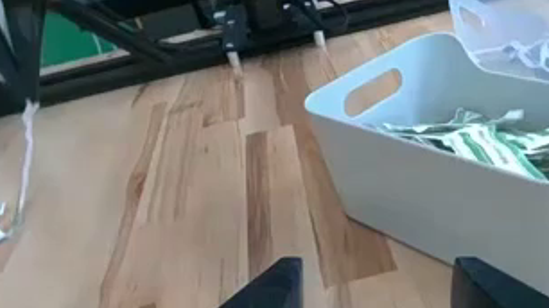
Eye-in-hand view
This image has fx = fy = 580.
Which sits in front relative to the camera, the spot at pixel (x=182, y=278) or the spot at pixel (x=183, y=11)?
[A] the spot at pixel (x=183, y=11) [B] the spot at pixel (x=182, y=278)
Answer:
[B]
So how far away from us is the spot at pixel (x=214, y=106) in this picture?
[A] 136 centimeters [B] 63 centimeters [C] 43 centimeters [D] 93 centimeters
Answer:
[B]
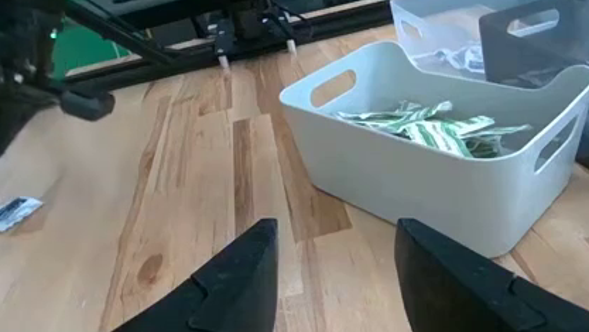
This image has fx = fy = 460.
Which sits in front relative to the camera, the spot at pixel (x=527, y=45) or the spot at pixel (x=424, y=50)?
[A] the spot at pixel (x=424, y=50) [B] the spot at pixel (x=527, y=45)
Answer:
[B]
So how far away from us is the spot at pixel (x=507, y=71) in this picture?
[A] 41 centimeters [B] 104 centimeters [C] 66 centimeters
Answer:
[A]
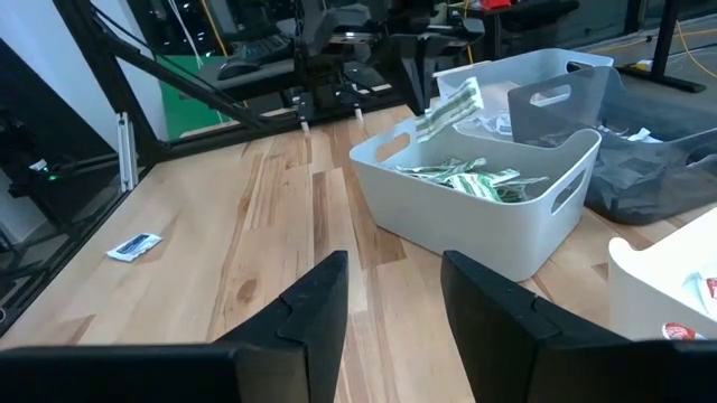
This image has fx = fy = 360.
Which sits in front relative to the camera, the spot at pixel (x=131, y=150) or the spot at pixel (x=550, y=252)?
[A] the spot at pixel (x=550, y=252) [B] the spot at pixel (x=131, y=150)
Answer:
[A]
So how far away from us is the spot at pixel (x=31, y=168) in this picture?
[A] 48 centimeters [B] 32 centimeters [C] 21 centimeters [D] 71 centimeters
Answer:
[D]
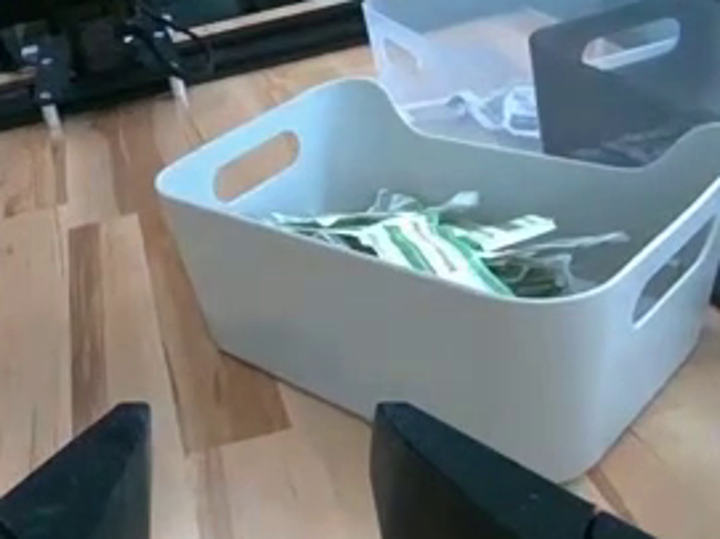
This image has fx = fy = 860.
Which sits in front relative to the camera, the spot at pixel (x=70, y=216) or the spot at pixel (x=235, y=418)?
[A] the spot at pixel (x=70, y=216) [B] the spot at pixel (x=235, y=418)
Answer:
[B]
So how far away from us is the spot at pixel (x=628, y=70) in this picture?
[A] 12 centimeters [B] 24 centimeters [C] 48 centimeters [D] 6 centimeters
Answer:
[C]
